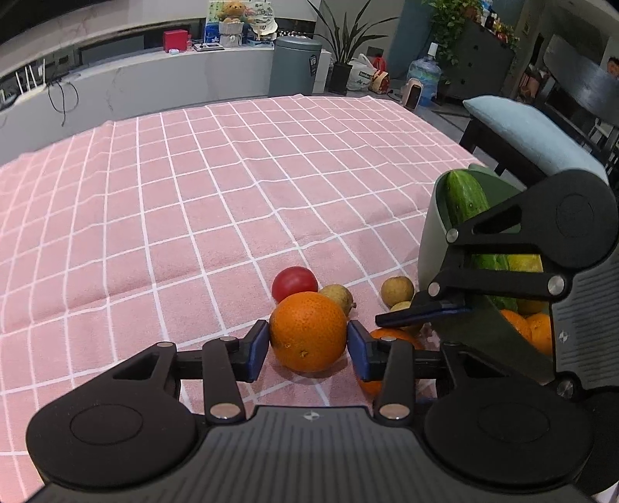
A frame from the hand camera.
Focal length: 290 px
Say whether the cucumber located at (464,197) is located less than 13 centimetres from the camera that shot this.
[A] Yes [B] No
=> B
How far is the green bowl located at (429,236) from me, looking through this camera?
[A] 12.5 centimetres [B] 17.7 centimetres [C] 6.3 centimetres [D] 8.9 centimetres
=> B
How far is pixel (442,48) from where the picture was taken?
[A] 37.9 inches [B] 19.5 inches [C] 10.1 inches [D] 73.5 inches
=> D
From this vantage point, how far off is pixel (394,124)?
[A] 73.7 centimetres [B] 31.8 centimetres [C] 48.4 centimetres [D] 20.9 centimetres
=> C
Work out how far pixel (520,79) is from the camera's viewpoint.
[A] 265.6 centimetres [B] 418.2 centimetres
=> A
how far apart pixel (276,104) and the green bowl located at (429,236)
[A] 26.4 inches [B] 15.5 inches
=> B
